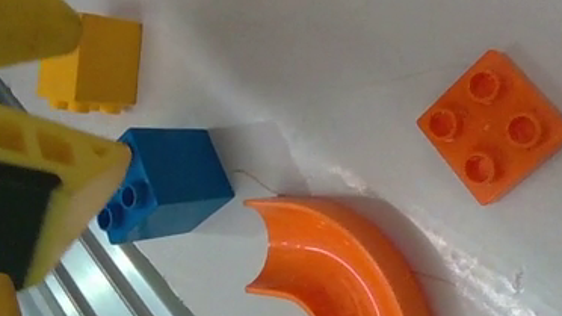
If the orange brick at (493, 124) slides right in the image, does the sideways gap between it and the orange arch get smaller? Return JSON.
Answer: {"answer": "no"}
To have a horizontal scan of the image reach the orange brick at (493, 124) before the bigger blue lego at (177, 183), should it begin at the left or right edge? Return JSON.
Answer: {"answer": "right"}
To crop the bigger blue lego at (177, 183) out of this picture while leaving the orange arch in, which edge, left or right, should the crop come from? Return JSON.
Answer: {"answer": "left"}
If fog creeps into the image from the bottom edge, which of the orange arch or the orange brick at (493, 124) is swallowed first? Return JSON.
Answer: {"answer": "the orange arch"}
